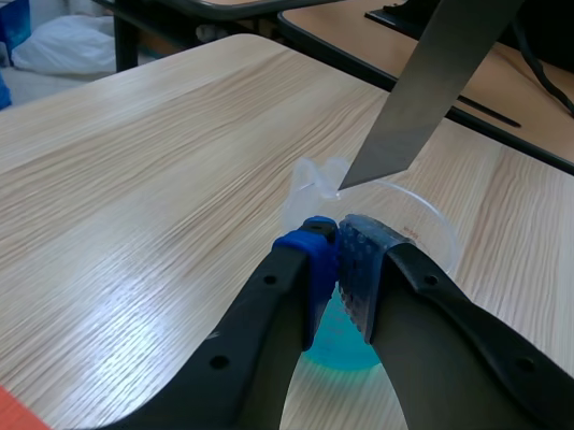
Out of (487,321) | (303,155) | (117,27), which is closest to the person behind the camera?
(487,321)

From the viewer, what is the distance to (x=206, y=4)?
0.720 metres

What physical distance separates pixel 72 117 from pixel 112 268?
184 millimetres

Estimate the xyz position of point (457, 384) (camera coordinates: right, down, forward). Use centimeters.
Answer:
(2.9, 2.9, 7.1)

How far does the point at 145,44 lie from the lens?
140.3cm

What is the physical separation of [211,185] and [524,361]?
31.6 centimetres

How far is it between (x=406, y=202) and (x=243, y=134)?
0.219m

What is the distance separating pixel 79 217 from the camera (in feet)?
1.001

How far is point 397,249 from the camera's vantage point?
0.315 feet

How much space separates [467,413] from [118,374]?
0.209 m

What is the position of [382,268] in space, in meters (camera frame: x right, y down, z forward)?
(0.022, 0.012, 0.096)

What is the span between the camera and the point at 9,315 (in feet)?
0.796

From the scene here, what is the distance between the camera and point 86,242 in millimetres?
290

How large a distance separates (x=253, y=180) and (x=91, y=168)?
0.429 ft

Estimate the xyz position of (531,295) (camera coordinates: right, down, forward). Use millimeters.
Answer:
(201, 66, 337)

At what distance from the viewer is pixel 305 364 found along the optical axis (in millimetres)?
254

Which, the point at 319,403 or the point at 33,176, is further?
the point at 33,176

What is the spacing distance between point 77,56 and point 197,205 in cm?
189.9

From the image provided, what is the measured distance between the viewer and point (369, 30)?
29.72 inches

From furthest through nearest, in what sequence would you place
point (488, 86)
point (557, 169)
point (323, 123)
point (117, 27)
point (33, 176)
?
1. point (117, 27)
2. point (488, 86)
3. point (557, 169)
4. point (323, 123)
5. point (33, 176)

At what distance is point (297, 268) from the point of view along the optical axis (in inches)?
3.69

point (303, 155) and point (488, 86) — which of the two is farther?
point (488, 86)

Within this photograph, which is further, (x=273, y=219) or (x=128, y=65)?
(x=128, y=65)
